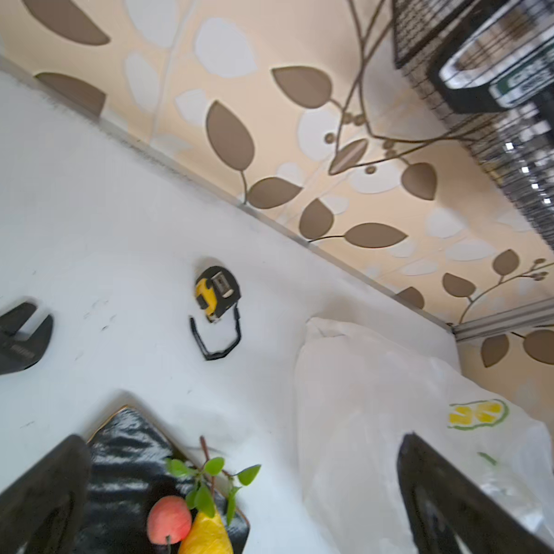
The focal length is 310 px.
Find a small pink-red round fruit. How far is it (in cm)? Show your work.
Position in the image: (170, 514)
Edges: (147, 520), (191, 520)
Span in the image = 191 - 147 = 44 px
Physical span ~ 4.1 cm
Depth = focal length * physical span / span in the image = 310 * 4.1 / 44 = 28.9 cm
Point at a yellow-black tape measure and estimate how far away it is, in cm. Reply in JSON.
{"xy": [216, 291], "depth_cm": 43.2}
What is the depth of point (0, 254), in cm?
34.3
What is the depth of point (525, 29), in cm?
22.0
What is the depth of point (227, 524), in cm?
33.2
